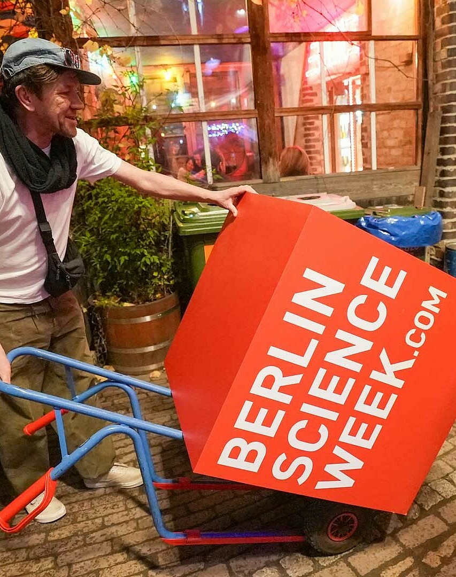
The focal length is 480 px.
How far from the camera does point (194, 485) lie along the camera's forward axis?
84.7 inches

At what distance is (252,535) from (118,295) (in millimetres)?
2215

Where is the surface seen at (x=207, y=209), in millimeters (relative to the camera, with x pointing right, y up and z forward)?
(-151, 572, 3477)

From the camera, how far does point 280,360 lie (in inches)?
63.3

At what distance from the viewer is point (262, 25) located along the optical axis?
3971mm

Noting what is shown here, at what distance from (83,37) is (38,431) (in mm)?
3011

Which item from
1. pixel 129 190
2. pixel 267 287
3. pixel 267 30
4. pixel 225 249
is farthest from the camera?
pixel 267 30

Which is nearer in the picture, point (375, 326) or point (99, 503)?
point (375, 326)

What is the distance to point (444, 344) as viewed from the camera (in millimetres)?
1849

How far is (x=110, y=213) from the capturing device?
3342mm

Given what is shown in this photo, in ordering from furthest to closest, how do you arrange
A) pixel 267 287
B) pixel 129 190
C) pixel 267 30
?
pixel 267 30 > pixel 129 190 > pixel 267 287

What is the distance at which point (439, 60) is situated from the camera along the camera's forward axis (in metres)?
4.25

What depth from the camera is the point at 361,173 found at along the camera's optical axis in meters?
4.45

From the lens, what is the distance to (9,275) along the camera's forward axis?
2.05 m

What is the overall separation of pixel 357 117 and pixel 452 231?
1376 millimetres

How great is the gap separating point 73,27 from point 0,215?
2.48m

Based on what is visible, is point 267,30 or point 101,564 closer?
point 101,564

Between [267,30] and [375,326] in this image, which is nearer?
[375,326]

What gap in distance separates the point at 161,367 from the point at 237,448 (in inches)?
87.4

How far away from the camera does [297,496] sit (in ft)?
8.00

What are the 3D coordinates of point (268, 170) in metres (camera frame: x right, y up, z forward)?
(0.36, 1.04, 4.24)

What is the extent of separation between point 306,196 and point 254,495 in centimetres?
231

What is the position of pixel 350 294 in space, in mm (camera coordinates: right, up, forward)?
(423, -19, 1657)
